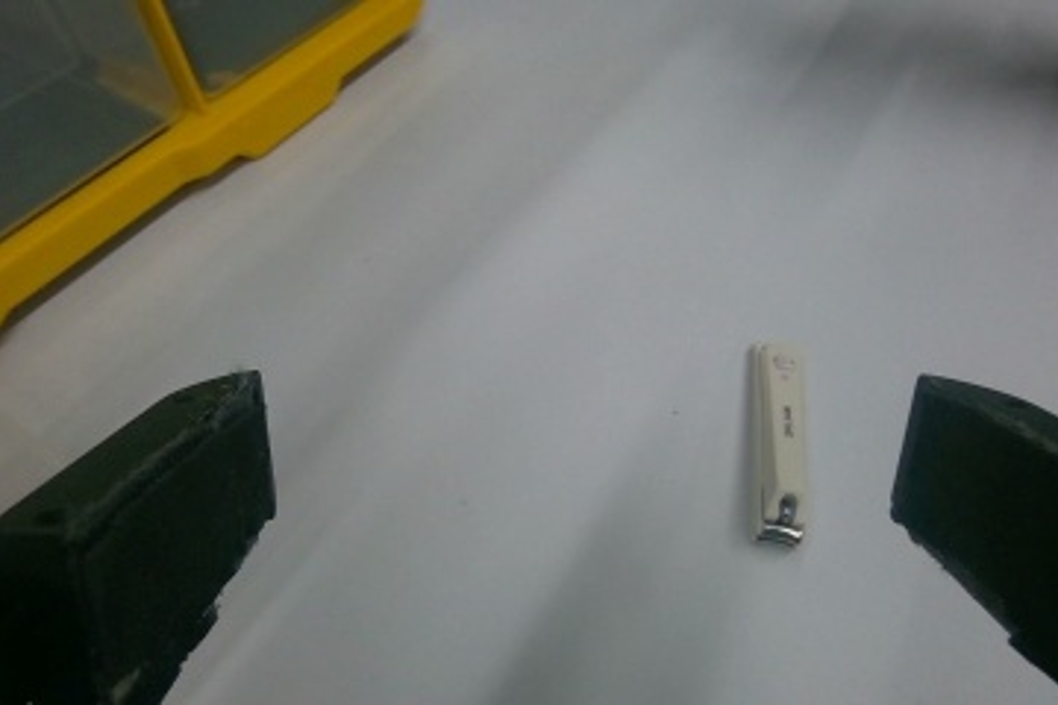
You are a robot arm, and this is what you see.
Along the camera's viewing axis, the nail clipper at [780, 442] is 0.19 m out.
